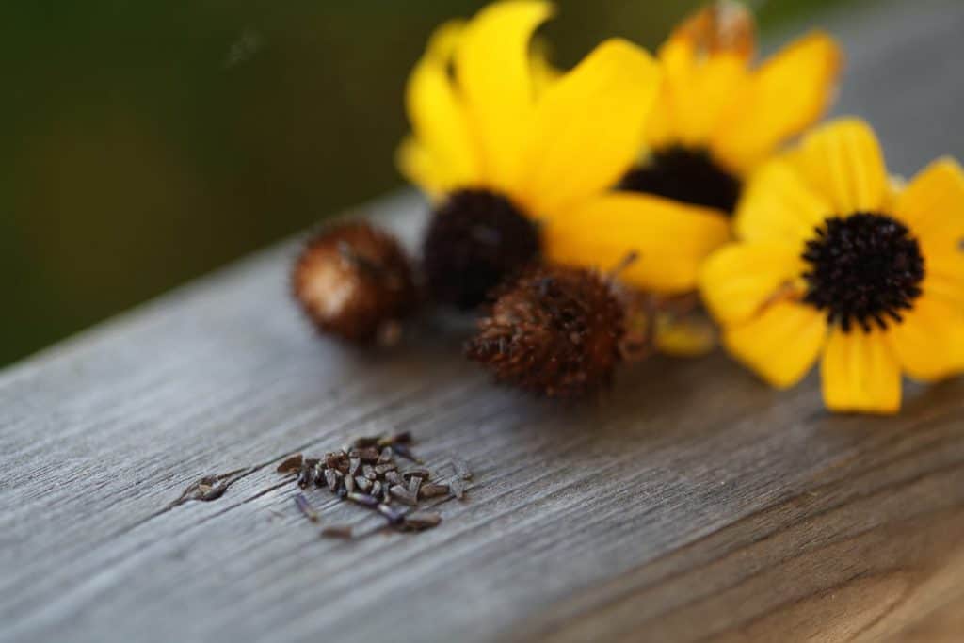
Would you mind estimating how wide the dark flower center seen at (862,270) is? (in metres)
=> Just about 0.010 m.
Please work out how wide the yellow petal seen at (639,234) is. (in metres)
=> I'd say 0.008 m.
For my lab report, what is the width of the round seed pod seen at (553,333)? (in metres)
=> 0.011 m or so.
How long is the pile of seed seen at (376,482), measured along its longest visible side? (in metres)
=> Looks like 0.015 m.
What's the distance to the round seed pod seen at (553,333) from the camera position? (in metres)
=> Close to 0.132 m.
I need the actual distance from the pile of seed seen at (376,482) to the dark flower center seen at (862,270), not the on-screen one. (in metres)
=> Somewhere around 0.046 m.
